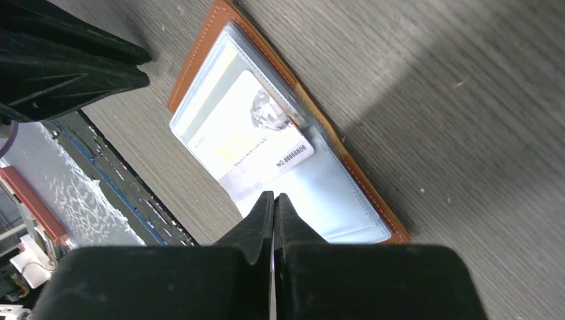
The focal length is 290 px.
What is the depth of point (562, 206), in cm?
10.8
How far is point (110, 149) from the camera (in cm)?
31.6
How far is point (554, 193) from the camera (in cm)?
10.8
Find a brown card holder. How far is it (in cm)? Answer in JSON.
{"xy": [224, 13], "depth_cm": 14.6}
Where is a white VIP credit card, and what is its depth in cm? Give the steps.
Position in the image: (248, 143)
Endpoints: (216, 105), (276, 177)
Size in the image = √((276 - 216)² + (177 - 105)²) = 94 px
Real size ≈ 5.4 cm
Depth = focal length × real size / size in the image = 290 × 5.4 / 94 = 16.7 cm
